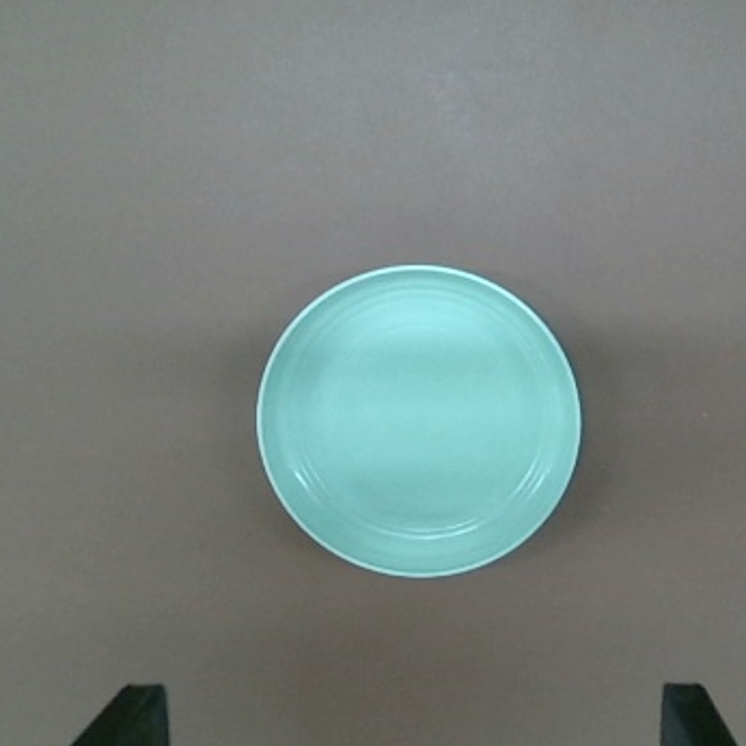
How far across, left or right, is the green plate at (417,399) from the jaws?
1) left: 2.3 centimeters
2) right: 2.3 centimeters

1)

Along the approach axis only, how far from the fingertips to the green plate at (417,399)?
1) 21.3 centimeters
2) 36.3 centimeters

2)

